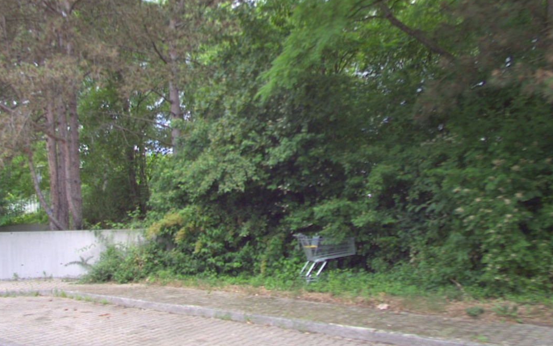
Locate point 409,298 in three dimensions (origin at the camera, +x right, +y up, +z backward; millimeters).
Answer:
(1884, -1745, -7519)

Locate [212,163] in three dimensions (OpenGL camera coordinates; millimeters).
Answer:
(-1190, 161, -9603)

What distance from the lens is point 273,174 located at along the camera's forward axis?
1019 cm

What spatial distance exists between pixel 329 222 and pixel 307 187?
79cm

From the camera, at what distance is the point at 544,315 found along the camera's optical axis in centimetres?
638

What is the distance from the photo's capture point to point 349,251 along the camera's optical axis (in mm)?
10104

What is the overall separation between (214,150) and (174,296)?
4065mm

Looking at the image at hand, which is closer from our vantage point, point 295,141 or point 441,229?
point 441,229

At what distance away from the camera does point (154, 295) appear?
8967mm

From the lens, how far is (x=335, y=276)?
9146mm

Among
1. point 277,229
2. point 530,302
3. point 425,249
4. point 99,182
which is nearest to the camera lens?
point 530,302

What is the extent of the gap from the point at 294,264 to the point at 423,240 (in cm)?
252

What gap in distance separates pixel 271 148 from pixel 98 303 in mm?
4164

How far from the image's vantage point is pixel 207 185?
963 centimetres

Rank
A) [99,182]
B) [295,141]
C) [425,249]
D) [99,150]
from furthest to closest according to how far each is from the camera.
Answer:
[99,150], [99,182], [295,141], [425,249]

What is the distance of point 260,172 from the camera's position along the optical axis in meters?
9.98

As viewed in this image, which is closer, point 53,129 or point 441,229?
point 441,229

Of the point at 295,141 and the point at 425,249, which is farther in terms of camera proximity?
the point at 295,141

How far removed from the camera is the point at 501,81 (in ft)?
19.5

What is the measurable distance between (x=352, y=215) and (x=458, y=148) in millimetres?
2247

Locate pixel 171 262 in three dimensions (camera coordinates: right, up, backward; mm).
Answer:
(-2368, -1926, -11384)

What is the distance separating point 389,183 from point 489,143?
1.72 m

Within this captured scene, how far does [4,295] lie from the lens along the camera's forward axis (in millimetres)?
9878
